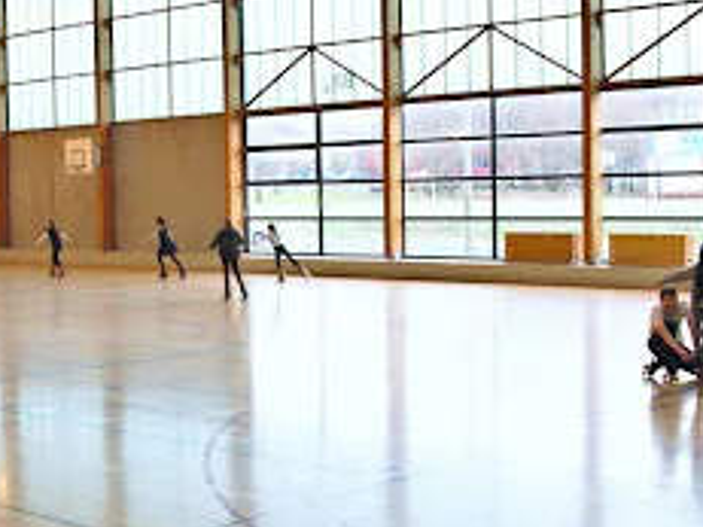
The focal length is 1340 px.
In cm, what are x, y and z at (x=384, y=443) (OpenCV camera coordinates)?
(25, 141, 1050)

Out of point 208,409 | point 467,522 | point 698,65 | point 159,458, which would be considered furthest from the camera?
point 698,65

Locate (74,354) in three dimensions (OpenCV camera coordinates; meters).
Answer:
(-3.47, 1.14, 16.52)

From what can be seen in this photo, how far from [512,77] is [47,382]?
53.5ft

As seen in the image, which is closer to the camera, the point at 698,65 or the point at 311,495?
the point at 311,495

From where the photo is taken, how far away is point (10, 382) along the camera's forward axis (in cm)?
1414

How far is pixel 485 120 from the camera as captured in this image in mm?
28902

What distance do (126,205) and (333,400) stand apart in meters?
24.2

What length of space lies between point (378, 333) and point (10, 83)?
23666mm

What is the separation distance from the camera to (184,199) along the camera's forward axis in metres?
34.1

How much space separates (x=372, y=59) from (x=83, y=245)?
1114cm

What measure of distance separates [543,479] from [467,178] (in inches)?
811

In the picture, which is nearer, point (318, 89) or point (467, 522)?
point (467, 522)

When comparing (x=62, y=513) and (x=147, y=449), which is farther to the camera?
(x=147, y=449)

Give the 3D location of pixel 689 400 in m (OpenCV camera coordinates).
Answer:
(3.08, 1.26, 12.44)

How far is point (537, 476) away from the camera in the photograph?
9.25 metres

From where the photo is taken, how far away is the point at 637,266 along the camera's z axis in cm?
2611

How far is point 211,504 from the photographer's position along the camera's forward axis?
8547mm

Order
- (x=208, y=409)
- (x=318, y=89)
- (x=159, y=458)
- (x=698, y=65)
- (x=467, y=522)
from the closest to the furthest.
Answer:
(x=467, y=522) → (x=159, y=458) → (x=208, y=409) → (x=698, y=65) → (x=318, y=89)

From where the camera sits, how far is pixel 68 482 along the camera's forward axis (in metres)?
9.19

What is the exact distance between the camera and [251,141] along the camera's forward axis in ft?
108

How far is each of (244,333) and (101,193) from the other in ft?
59.2

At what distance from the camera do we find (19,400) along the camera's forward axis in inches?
507
